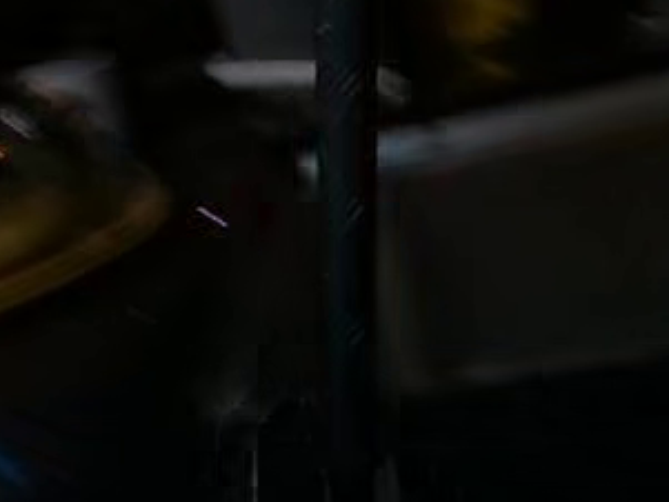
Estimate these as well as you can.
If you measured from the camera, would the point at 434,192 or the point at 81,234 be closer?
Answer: The point at 81,234
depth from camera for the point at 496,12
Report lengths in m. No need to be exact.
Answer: 0.67 m
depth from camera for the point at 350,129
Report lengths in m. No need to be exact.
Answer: 0.09 m
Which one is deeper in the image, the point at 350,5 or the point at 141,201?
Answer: The point at 141,201
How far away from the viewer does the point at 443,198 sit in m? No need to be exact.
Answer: 0.57 m
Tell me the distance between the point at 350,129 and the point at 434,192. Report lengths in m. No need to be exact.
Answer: 0.50 m
